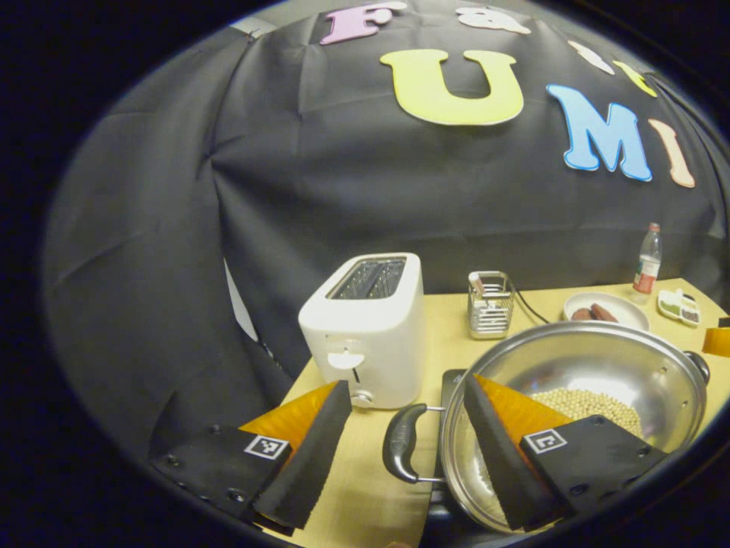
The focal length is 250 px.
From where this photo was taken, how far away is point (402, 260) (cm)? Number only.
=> 39.1
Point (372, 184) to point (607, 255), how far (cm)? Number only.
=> 65.5
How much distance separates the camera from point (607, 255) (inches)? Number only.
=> 15.7
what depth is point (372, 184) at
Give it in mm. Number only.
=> 501
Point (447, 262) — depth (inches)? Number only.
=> 21.3
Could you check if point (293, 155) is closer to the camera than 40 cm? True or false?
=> False
